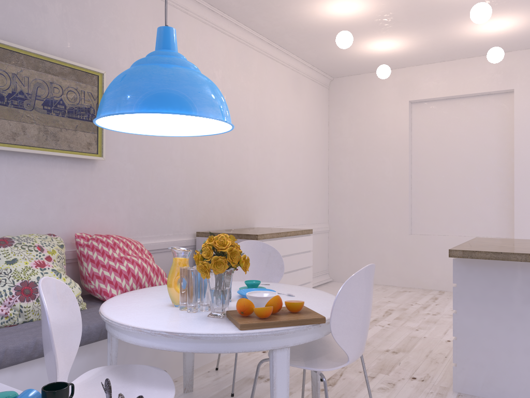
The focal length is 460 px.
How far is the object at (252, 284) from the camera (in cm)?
246.8
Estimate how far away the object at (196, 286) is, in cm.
200.4
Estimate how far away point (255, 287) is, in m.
2.462
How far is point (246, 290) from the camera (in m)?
2.292
